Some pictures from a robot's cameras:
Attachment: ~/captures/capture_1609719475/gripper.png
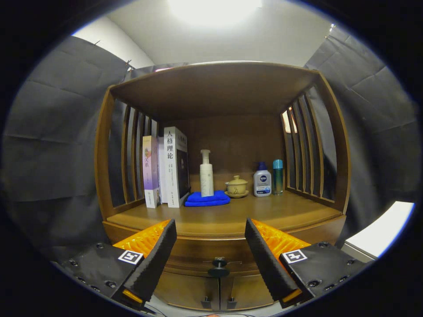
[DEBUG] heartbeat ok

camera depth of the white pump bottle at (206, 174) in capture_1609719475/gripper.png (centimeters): 46.4
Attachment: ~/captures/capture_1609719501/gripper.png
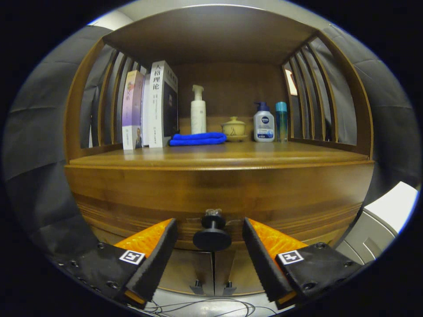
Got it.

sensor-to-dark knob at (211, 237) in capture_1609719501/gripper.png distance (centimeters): 11.4
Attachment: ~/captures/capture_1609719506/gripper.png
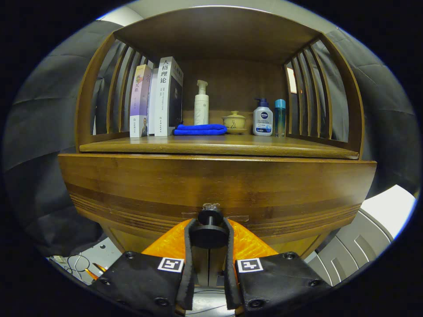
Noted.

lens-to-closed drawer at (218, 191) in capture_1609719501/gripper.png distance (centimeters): 15.3
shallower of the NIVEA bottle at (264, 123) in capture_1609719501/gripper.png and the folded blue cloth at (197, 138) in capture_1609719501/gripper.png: folded blue cloth
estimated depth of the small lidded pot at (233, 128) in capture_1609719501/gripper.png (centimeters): 39.0
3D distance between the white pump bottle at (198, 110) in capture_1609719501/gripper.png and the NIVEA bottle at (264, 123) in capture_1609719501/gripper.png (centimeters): 19.1
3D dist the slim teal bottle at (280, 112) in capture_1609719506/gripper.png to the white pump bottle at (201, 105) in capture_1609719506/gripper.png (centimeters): 25.0
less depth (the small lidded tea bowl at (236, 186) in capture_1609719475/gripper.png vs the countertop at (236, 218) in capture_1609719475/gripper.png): countertop
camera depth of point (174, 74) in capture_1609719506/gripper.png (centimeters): 34.4
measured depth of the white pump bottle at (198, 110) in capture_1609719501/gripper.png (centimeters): 37.5
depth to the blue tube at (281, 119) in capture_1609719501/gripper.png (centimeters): 38.8
